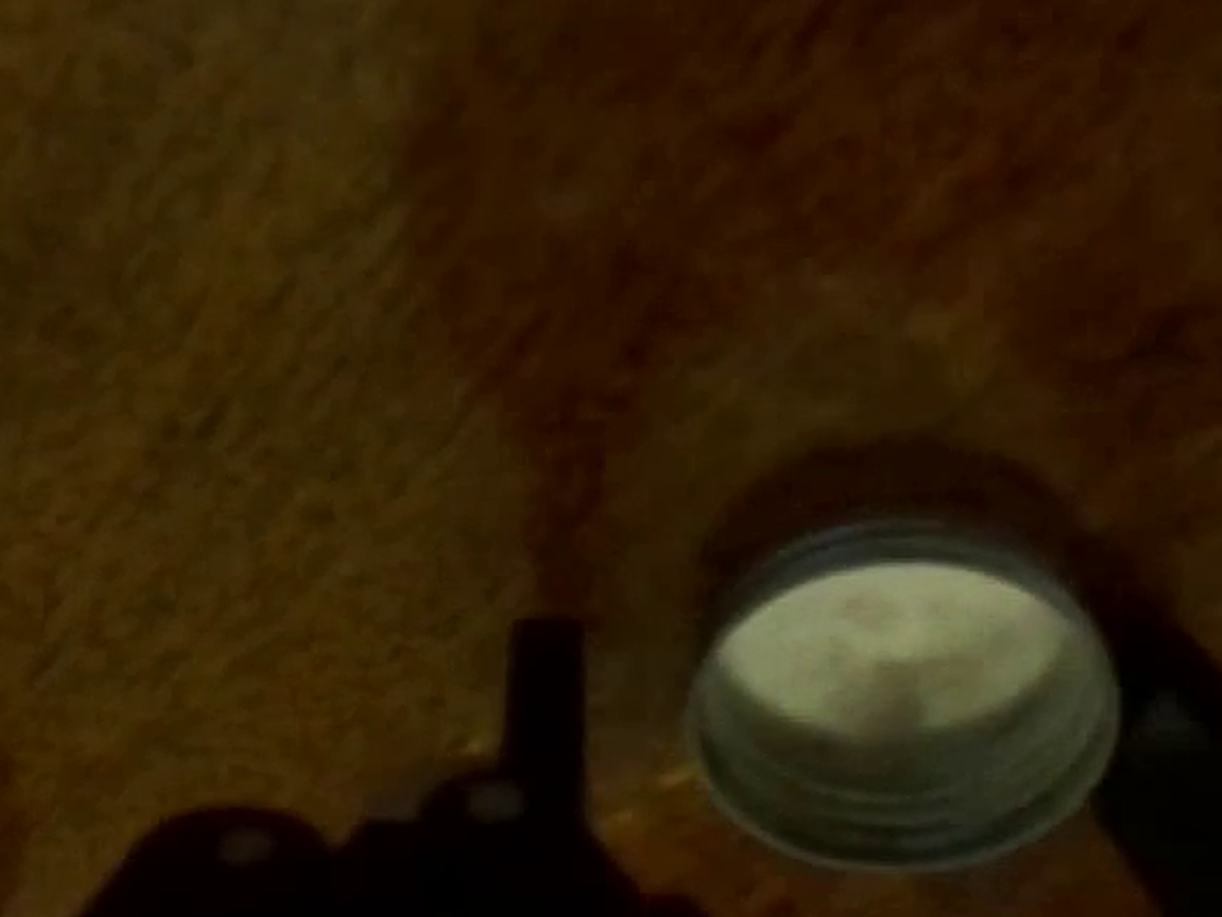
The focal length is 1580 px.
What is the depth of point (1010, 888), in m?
0.190
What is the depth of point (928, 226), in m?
0.140
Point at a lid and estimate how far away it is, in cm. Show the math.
Pixel: (907, 714)
Edge pixels: (688, 695), (1119, 695)
Apparent span = 1119 - 688 = 431 px
Real span ~ 4.4 cm
Depth = focal length * real span / apparent span = 1580 * 4.4 / 431 = 16.1 cm
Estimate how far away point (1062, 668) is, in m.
0.163
